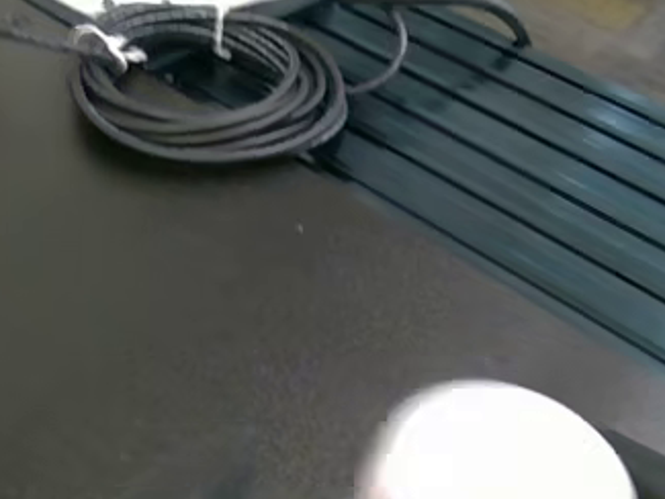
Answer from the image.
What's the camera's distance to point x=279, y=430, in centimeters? That's 32.4 centimeters.
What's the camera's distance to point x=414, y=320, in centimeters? That's 38.0 centimeters.
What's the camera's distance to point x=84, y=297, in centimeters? That's 37.0 centimeters.
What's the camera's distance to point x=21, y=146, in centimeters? That's 45.1 centimeters.
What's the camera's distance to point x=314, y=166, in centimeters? That's 48.3 centimeters.
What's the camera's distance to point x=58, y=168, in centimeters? That's 44.0 centimeters.
